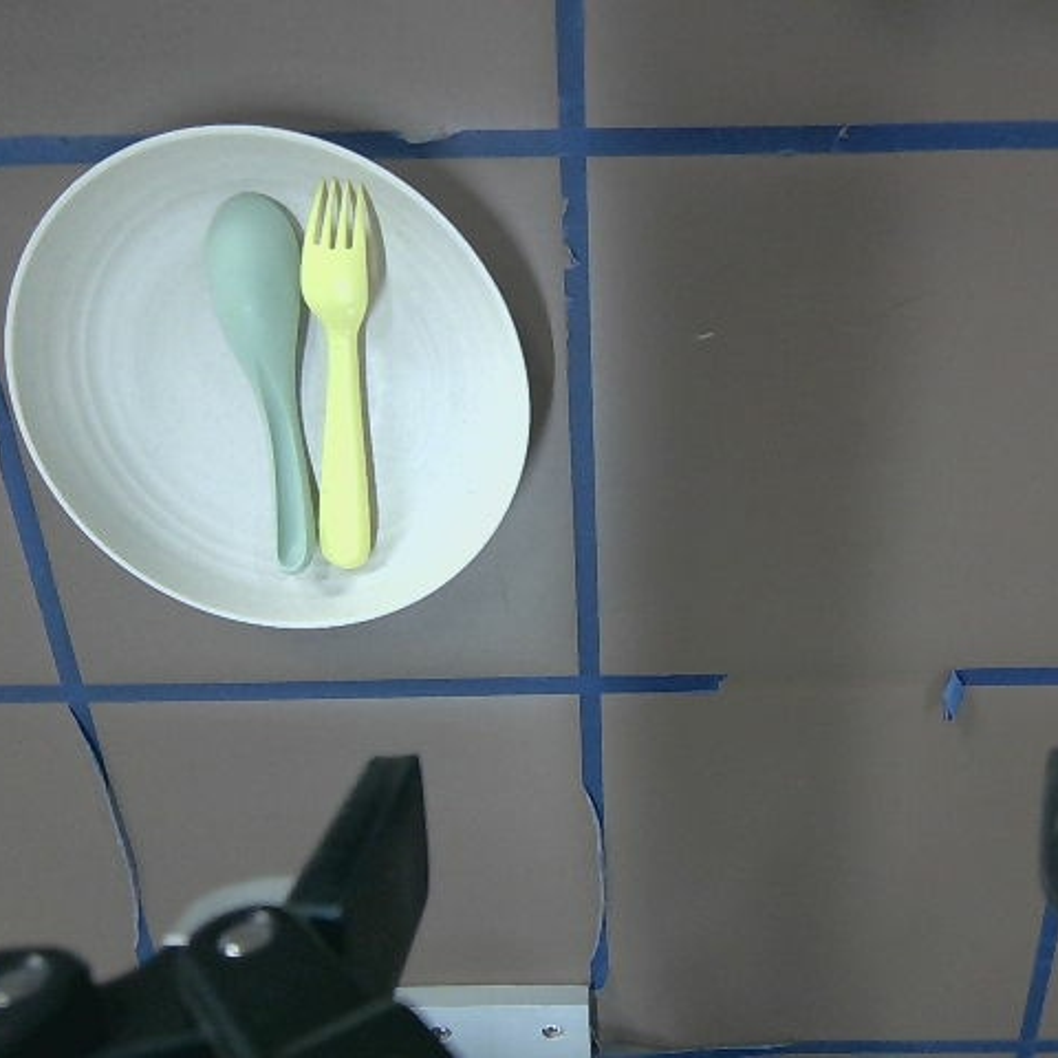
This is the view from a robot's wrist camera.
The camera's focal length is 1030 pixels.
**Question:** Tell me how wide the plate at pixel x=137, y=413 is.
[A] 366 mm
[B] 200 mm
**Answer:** B

